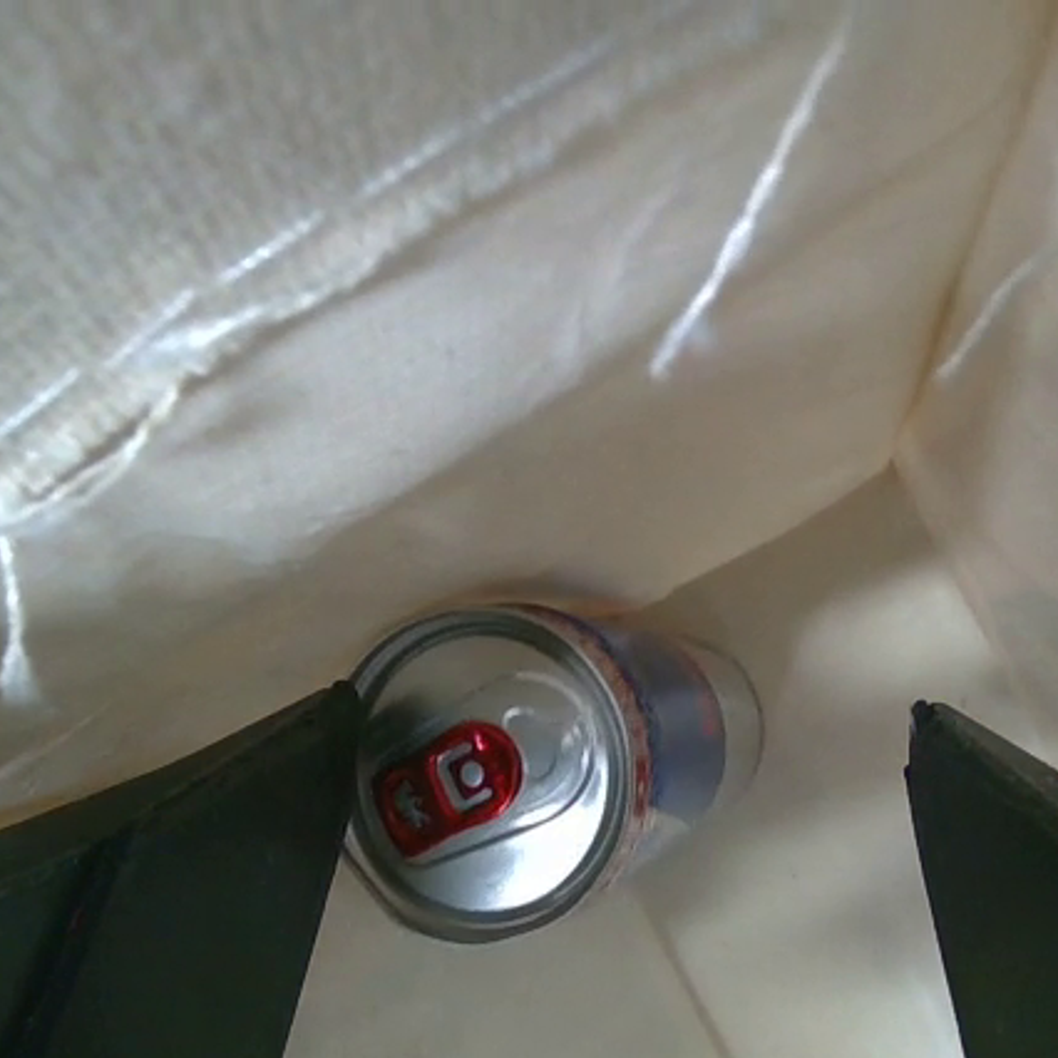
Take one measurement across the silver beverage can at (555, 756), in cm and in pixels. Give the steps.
Actual span ≈ 4.5 cm
Endpoints: (550, 920), (560, 613)
Span in pixels = √((560 − 550)² + (920 − 613)²) = 307 px
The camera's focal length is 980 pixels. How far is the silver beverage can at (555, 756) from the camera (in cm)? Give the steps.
Distance = focal length × actual span / span in pixels = 980 × 4.5 / 307 = 14.4 cm
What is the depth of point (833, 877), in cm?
26.4
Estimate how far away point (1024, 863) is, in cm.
9.9
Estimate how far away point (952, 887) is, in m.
0.12
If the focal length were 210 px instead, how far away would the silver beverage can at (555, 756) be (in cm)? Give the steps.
Distance = focal length × actual span / span in pixels = 210 × 4.5 / 307 = 3.1 cm
